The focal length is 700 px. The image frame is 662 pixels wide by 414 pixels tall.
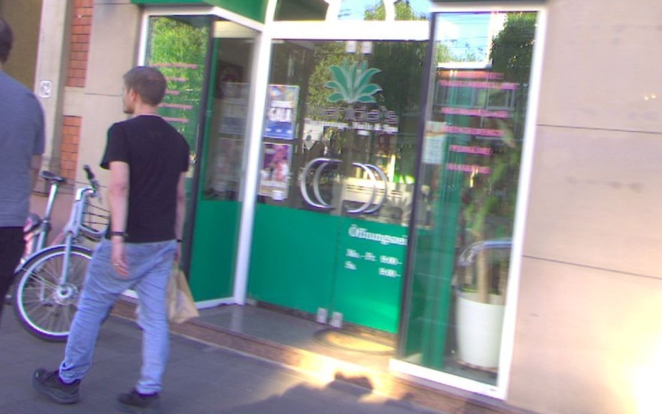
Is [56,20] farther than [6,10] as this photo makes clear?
No

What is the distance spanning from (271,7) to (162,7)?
84cm

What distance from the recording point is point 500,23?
4.36 meters

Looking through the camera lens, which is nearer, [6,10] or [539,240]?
[539,240]

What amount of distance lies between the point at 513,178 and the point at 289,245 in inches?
77.7

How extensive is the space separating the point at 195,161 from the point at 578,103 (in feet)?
7.05

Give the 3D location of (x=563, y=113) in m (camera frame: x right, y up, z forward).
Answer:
(1.30, 0.50, 3.75)

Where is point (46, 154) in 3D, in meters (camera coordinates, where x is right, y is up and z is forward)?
(-1.34, 0.25, 3.54)

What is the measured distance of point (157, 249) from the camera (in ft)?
12.4

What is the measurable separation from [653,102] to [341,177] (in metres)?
6.09

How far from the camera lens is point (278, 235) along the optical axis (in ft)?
18.9

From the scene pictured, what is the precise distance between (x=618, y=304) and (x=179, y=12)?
12.8ft

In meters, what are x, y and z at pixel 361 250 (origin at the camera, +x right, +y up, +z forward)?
(0.24, -0.32, 5.32)

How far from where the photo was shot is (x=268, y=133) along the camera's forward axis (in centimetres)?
591

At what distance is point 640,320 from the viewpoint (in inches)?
138

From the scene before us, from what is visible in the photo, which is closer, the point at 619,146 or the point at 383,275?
the point at 619,146

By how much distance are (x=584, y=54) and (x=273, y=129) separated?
2.84 m

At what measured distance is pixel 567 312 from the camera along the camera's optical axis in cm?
372

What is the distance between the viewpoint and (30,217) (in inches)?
135

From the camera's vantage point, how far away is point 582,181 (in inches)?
145

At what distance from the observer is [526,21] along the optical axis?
427cm

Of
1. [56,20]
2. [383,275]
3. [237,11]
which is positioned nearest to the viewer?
[383,275]

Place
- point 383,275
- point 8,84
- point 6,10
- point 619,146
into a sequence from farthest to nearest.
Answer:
point 6,10 > point 383,275 > point 619,146 > point 8,84
